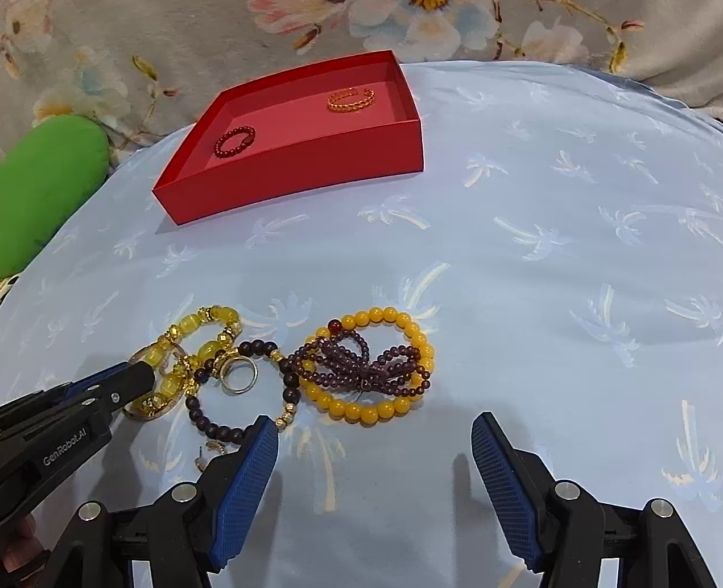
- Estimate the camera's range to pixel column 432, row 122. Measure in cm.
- Looks like 34.0 cm.
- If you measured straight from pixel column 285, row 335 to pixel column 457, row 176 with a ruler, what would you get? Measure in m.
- Just about 0.184 m.
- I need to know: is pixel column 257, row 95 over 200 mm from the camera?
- yes
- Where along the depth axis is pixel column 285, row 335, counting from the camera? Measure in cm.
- Approximately 18.7 cm.
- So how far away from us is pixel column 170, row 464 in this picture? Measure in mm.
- About 147 mm.
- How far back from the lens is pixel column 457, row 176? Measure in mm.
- Roughly 266 mm from the viewpoint.
